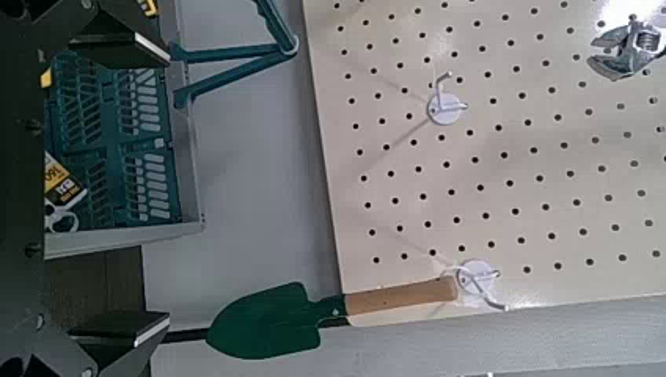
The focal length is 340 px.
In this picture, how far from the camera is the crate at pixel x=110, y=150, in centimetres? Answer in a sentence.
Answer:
The camera is separated from the crate at pixel x=110, y=150 by 32.3 centimetres.
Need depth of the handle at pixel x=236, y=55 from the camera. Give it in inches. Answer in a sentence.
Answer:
In this image, the depth of the handle at pixel x=236, y=55 is roughly 12.3 inches.
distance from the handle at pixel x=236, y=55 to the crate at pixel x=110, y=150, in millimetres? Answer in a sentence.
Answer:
The distance separating the handle at pixel x=236, y=55 and the crate at pixel x=110, y=150 is roughly 151 millimetres.
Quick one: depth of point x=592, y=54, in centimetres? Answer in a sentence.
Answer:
Seen from the camera, point x=592, y=54 lies at a depth of 33.9 centimetres.
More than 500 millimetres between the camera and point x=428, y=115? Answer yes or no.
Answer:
No.
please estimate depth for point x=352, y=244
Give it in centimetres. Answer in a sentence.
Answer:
Point x=352, y=244 lies at roughly 36.1 centimetres from the camera.
